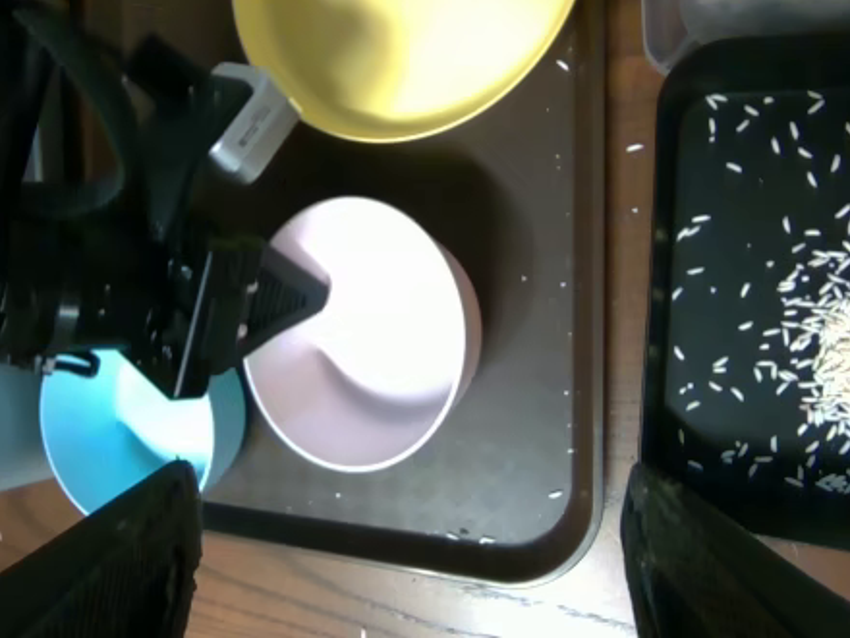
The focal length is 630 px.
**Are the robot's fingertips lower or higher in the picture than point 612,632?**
higher

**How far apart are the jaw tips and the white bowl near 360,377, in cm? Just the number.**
22.9

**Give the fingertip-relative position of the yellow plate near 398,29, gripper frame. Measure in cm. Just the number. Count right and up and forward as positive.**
-0.4, +5.8, +27.2

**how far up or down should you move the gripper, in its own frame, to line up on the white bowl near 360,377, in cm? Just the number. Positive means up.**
-10.5

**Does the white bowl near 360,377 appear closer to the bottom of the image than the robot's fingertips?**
no

